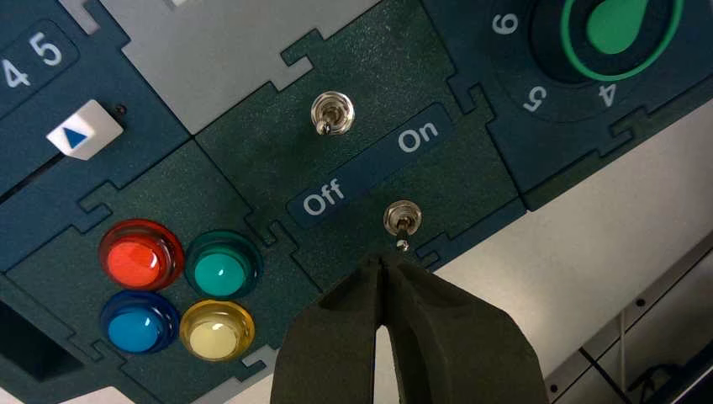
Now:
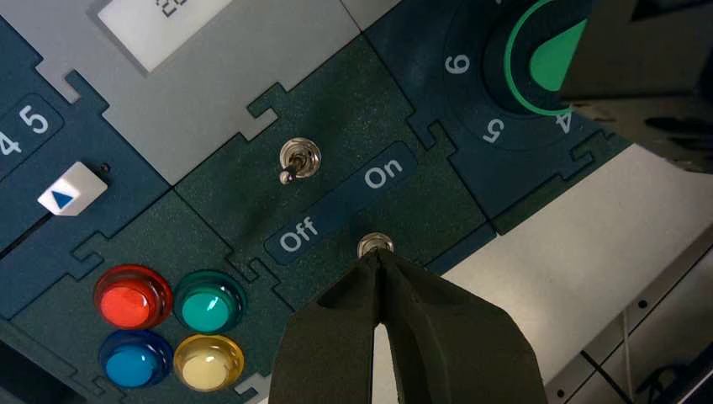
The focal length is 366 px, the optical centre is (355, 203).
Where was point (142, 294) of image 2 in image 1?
[152, 251]
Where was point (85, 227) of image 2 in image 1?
[94, 175]
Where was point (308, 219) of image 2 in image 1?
[335, 181]
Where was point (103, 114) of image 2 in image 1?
[123, 48]
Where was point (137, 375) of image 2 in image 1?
[140, 340]
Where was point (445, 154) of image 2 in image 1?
[483, 121]
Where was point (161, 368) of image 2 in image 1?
[166, 333]
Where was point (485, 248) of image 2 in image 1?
[498, 234]
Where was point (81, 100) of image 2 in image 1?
[100, 31]
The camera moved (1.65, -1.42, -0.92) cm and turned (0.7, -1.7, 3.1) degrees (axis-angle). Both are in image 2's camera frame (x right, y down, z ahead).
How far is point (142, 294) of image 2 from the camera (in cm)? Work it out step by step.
Match in image 1: (152, 251)
Lens distortion: small
With the camera's turn undone = (152, 251) rotated by (-0.7, 1.7, -3.1) degrees = (169, 265)
Disparity in y = 265 - 294 = -29 px
Pixels from centre = 265 - 203 = 62 px
Depth = (focal length * move down - pixels from centre * move ahead) / disparity = (366 * (-1.42) - 62 * (-0.92)) / (-29) = (-519.72 - (-57.04)) / (-29) = -462.68 / (-29) = 16.0 cm
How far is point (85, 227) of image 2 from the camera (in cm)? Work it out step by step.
Match in image 1: (94, 175)
Lens distortion: small
With the camera's turn undone = (94, 175) rotated by (-0.7, 1.7, -3.1) degrees = (109, 194)
Disparity in y = 194 - 227 = -33 px
Pixels from centre = 194 - 203 = -9 px
Depth = (focal length * move down - pixels from centre * move ahead) / disparity = (366 * (-1.42) - (-9) * (-0.92)) / (-33) = (-519.72 - 8.28) / (-33) = -528 / (-33) = 16.0 cm
